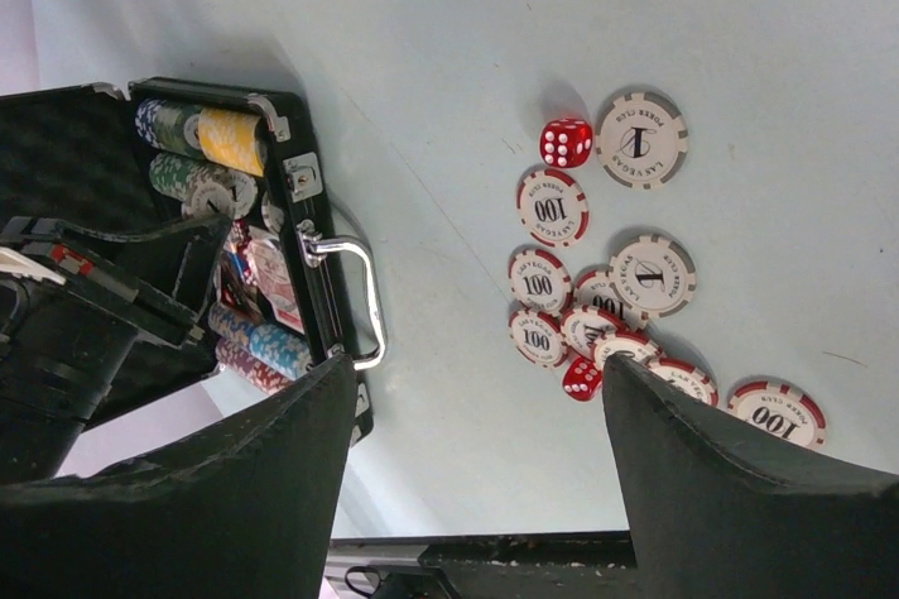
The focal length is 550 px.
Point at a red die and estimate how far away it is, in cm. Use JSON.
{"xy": [570, 132], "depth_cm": 22.8}
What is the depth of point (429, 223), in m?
0.332
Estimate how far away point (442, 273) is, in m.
0.346
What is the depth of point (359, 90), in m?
0.319
